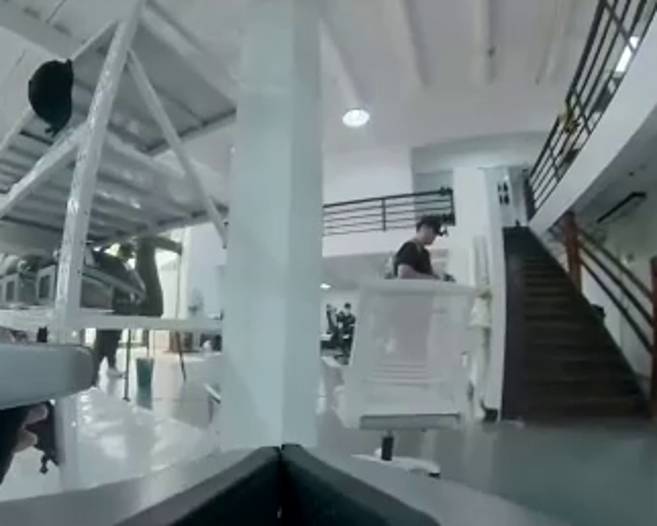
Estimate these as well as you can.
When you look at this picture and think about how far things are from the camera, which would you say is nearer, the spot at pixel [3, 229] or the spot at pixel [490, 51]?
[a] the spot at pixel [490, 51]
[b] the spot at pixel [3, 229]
b
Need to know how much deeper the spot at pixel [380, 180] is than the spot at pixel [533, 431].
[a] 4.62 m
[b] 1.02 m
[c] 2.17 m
a
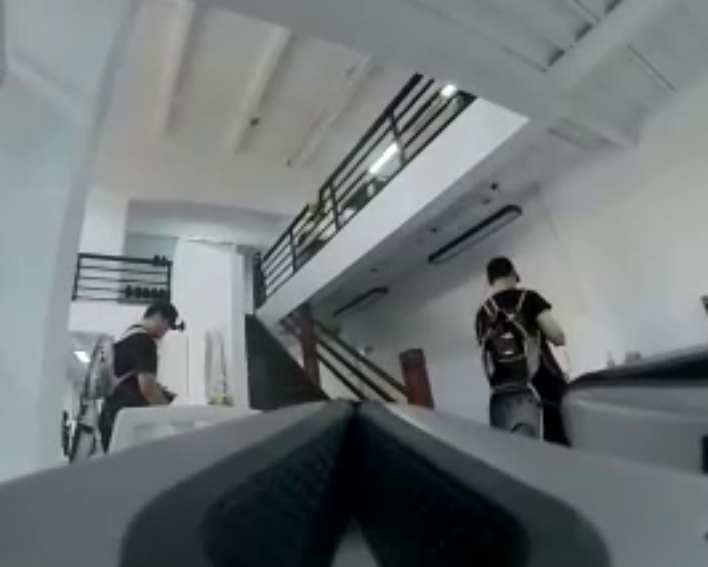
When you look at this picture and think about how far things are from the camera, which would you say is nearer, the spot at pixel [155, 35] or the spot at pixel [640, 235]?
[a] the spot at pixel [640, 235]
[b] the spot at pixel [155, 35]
a
